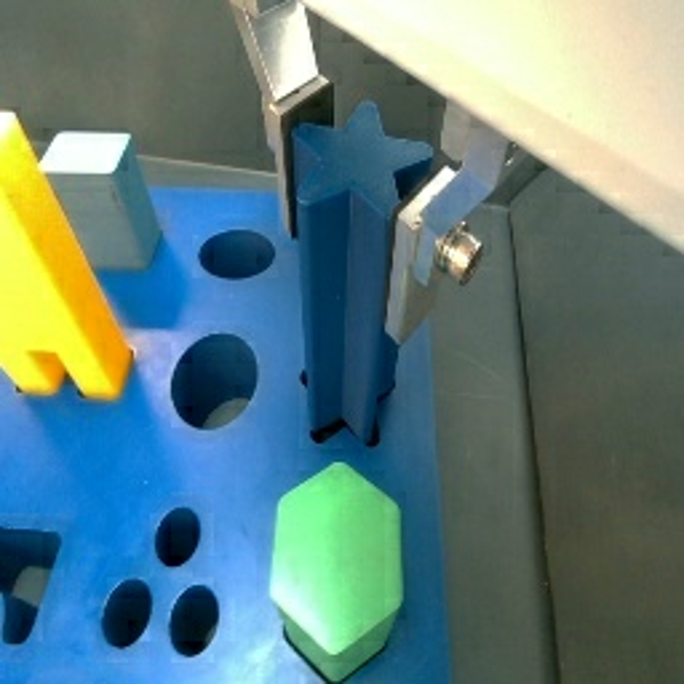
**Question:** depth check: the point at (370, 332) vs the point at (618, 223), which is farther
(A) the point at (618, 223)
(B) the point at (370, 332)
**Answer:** (A) the point at (618, 223)

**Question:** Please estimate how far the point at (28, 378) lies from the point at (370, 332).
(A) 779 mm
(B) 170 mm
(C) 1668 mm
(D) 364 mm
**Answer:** (B) 170 mm

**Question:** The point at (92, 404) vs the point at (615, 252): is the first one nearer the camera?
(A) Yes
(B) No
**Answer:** (A) Yes

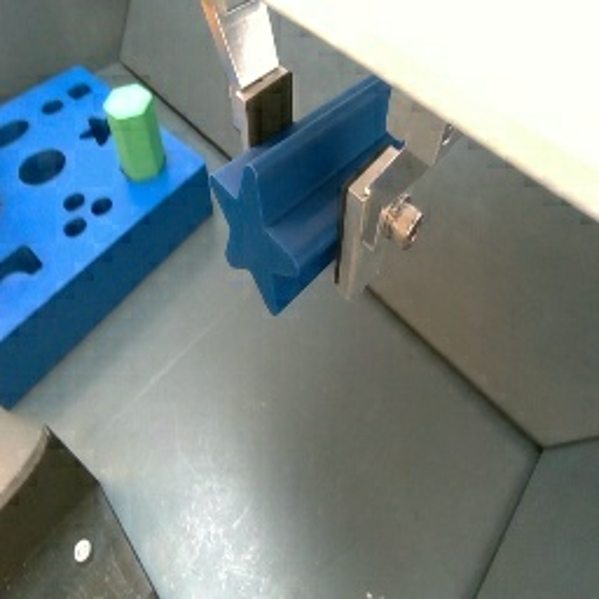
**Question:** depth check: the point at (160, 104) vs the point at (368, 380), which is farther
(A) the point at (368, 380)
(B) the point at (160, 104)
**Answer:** (B) the point at (160, 104)

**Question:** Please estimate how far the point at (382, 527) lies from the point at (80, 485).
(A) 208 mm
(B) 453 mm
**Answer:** (A) 208 mm

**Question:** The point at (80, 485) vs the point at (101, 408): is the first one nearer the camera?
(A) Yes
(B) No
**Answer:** (A) Yes

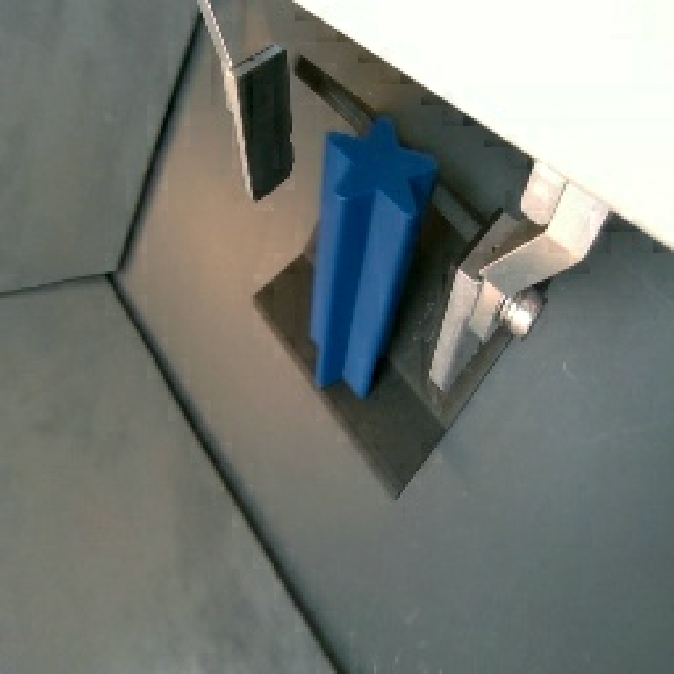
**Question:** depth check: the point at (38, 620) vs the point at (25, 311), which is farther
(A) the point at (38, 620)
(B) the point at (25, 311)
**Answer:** (B) the point at (25, 311)

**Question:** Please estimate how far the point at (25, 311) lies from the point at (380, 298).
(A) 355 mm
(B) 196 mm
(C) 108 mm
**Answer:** (A) 355 mm

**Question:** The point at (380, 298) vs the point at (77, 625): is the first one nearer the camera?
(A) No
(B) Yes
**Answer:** (B) Yes

